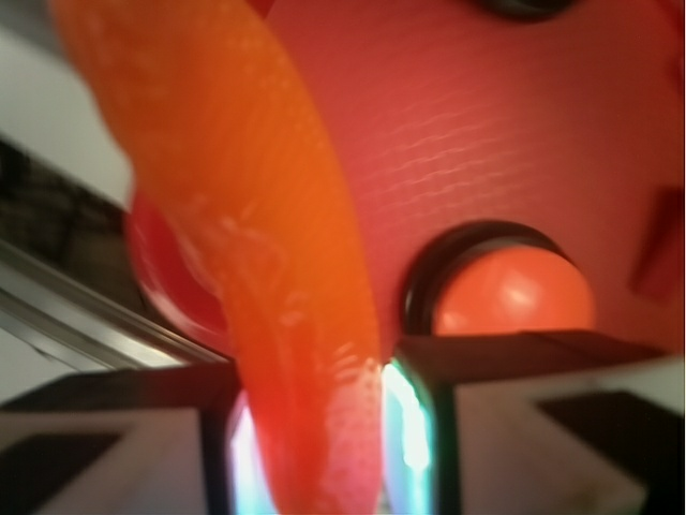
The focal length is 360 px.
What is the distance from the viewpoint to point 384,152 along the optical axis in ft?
0.561

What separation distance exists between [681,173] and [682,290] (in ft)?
0.208

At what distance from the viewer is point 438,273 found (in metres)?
0.166

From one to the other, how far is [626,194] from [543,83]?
72 mm

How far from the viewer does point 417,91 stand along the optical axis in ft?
0.541

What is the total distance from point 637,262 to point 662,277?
0.017 metres

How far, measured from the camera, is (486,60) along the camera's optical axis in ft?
0.529

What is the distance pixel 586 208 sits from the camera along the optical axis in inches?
6.78

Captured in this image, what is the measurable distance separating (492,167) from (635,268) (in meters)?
0.097

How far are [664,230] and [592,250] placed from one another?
0.143 feet

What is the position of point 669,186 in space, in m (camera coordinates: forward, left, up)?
(0.169, -0.183, 0.041)

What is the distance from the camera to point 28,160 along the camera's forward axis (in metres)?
0.177

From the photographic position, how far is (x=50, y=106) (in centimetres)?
17.1

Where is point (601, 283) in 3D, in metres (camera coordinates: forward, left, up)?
(0.178, -0.146, -0.011)

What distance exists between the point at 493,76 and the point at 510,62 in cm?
1.1

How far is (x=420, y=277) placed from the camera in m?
0.176

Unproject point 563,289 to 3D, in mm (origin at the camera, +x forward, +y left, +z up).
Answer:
(152, -105, -12)

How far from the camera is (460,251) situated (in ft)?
0.537
